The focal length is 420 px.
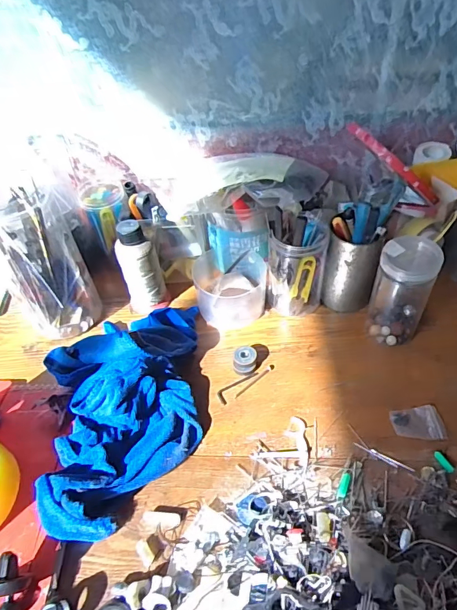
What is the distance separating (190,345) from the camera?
0.529 m

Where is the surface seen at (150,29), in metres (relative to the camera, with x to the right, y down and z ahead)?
(-0.086, -0.304, 0.524)

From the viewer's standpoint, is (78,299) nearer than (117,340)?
No

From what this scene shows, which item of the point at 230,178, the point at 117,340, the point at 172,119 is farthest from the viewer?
the point at 172,119

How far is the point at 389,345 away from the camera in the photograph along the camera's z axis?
0.520m

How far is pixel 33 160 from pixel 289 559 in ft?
1.894

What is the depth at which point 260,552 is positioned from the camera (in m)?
0.355

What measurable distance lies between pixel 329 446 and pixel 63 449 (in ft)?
0.901

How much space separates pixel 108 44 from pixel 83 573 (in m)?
0.565

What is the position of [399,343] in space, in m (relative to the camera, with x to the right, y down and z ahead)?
(0.216, 0.051, 0.518)

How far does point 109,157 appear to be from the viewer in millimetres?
613

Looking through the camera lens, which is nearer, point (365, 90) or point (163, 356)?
point (163, 356)

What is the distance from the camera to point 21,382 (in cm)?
52.3

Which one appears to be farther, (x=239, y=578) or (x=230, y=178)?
(x=230, y=178)

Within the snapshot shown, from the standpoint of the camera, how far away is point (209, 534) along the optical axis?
37.0cm

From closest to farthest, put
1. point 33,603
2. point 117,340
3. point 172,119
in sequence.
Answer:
1. point 33,603
2. point 117,340
3. point 172,119

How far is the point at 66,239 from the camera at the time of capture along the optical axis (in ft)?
1.713

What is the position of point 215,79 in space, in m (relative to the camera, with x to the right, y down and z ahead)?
(-0.014, -0.267, 0.553)

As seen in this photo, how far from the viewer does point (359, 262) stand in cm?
51.6

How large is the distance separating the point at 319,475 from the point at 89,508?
22.5 cm

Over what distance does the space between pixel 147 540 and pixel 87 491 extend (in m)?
0.072

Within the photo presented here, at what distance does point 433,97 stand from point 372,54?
0.325 feet

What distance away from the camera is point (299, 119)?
58.3 cm
